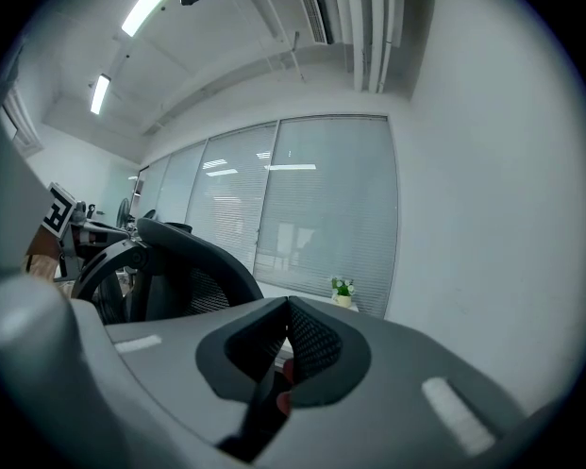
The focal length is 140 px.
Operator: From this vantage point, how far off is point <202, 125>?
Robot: Close to 2.05 metres.
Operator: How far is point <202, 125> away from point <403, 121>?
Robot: Just about 3.25 metres.
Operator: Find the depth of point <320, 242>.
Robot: The depth is 1.32 metres.
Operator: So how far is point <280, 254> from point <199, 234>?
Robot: It's about 1.24 metres.
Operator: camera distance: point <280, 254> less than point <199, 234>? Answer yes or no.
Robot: yes
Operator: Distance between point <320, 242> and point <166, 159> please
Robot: 3.75 metres
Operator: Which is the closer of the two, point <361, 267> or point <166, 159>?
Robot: Point <361, 267>, I think.
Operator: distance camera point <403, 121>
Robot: Estimated at 1.11 metres.
